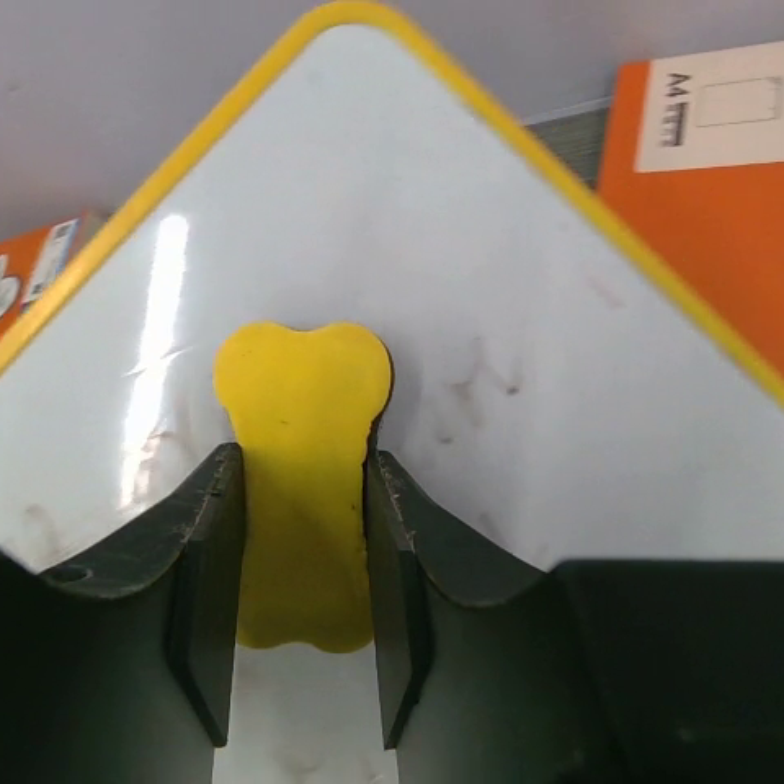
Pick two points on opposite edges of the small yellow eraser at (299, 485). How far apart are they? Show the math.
Real span ≈ 6.6 cm
Edges: (297, 640), (303, 331)
Span in the image = √((303 − 297)² + (640 − 331)²) = 309 px
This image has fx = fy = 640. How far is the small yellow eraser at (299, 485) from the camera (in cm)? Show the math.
Distance from the camera = focal length × real span / span in the image = 640 × 6.6 / 309 = 13.7 cm
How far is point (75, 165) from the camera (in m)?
0.41
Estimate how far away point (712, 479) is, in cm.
16.2
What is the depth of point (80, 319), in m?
0.16
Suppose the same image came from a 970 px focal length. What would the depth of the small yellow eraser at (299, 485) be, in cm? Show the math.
Distance from the camera = focal length × real span / span in the image = 970 × 6.6 / 309 = 20.7 cm
